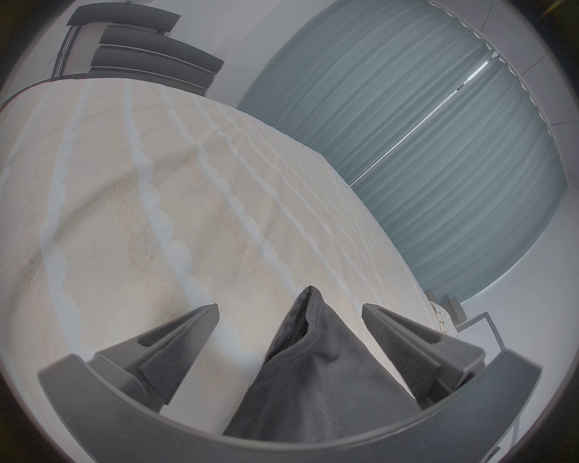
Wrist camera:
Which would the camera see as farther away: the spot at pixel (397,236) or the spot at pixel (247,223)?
spot at pixel (397,236)
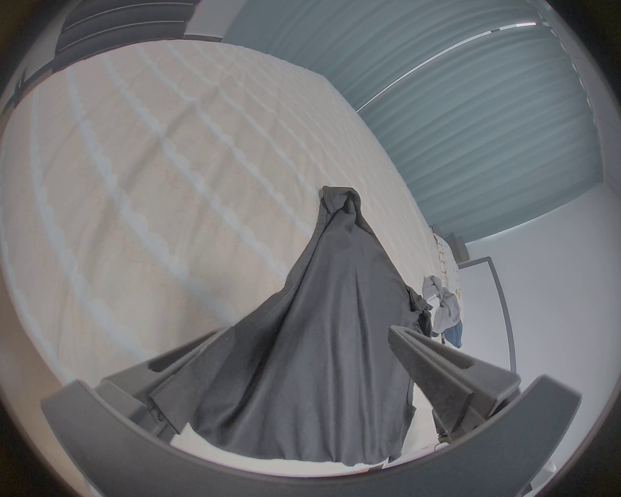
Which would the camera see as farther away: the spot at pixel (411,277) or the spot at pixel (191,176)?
spot at pixel (411,277)
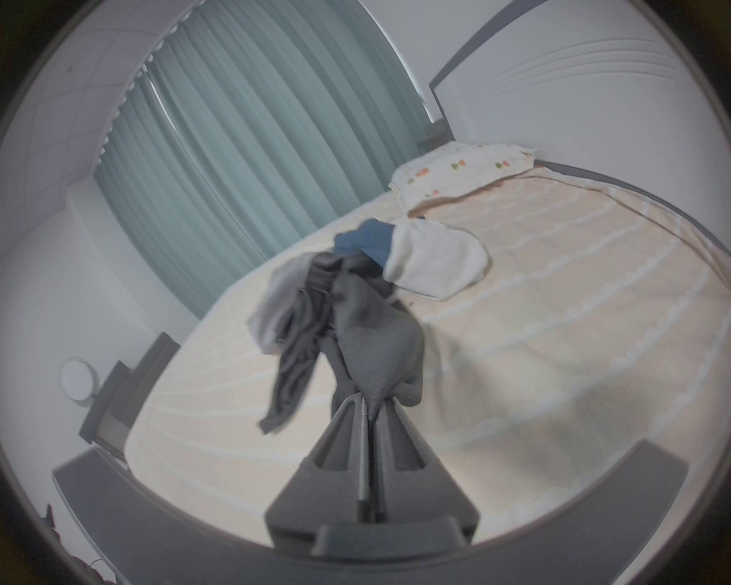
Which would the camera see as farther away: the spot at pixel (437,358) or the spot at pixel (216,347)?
spot at pixel (216,347)
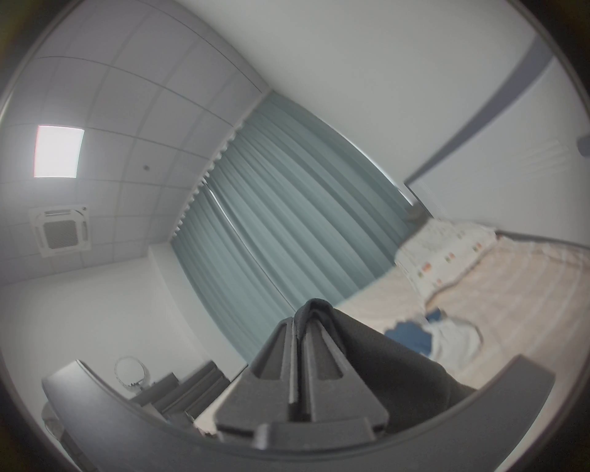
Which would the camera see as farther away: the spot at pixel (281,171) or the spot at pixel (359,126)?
spot at pixel (281,171)
